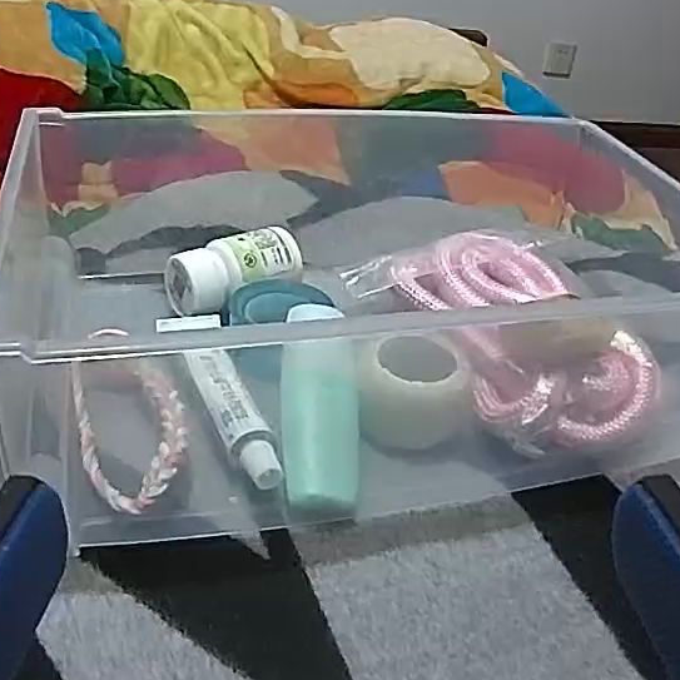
Q1. Tell me the width of the mint bottle at (321, 416) in the real world. Roughly is fine.
A1. 21 millimeters

Q2. How far is the tape roll at (415, 387) from the white tube at (233, 410)? Roughly is fine.
A2. 47 millimeters

Q3. Which is the closer of the two, the mint bottle at (321, 416) or the white pill bottle at (233, 262)?
A3. the mint bottle

